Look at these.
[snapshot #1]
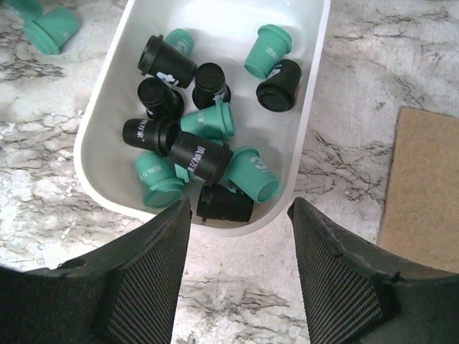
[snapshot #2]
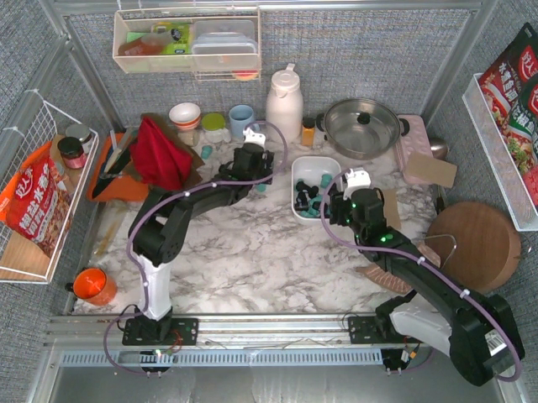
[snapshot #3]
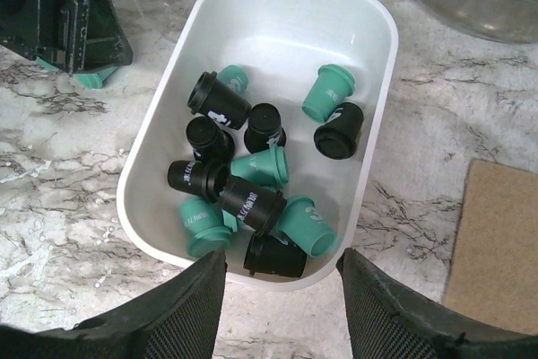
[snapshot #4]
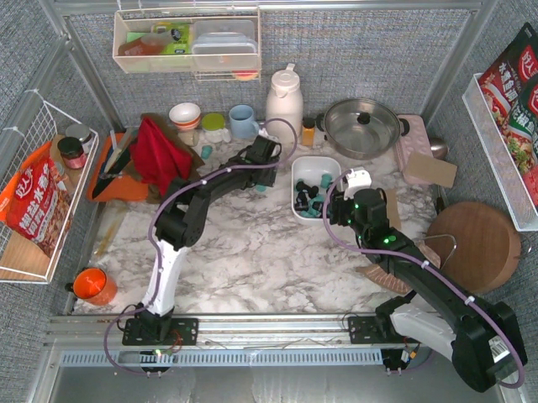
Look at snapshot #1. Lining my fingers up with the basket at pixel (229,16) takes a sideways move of 1.3 cm left.
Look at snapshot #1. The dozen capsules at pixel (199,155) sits 8.9 cm from the gripper's fingertips.
